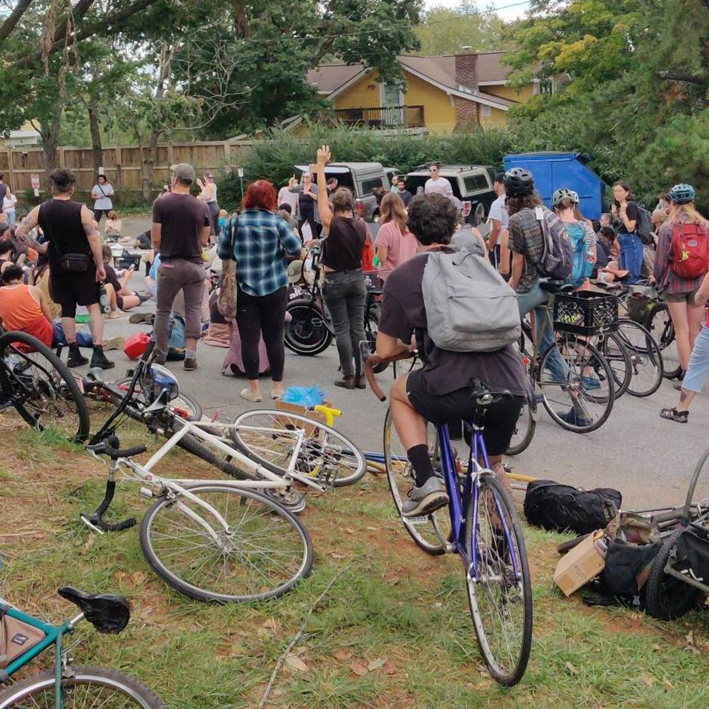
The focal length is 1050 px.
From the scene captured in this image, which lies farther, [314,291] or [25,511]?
[314,291]

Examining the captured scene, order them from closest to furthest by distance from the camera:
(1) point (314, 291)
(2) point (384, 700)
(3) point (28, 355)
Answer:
(2) point (384, 700) → (3) point (28, 355) → (1) point (314, 291)

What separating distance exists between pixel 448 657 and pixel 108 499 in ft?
5.67

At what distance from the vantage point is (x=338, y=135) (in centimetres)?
3360

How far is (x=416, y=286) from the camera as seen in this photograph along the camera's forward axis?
16.1 feet

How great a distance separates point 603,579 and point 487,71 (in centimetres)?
4642

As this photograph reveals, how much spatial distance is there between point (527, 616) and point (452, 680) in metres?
0.55

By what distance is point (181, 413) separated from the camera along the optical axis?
5.96 meters

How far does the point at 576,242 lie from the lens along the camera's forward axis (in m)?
10.5

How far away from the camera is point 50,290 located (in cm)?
915

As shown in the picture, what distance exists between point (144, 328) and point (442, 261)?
303 inches

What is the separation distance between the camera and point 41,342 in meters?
6.63

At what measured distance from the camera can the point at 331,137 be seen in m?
33.5

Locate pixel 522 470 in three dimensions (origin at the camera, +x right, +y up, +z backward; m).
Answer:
(1.23, -0.85, -7.91)

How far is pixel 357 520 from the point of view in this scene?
6.13 metres

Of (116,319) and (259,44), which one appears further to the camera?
(259,44)

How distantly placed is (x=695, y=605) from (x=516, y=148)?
79.3ft

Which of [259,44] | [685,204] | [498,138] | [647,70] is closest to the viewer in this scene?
[685,204]

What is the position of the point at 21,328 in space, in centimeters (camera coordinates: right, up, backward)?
(-272, 21, -843)

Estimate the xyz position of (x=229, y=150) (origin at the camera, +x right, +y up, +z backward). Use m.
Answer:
(-4.38, 7.14, -36.39)

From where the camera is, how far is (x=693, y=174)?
17767mm

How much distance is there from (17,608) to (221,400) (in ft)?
17.7
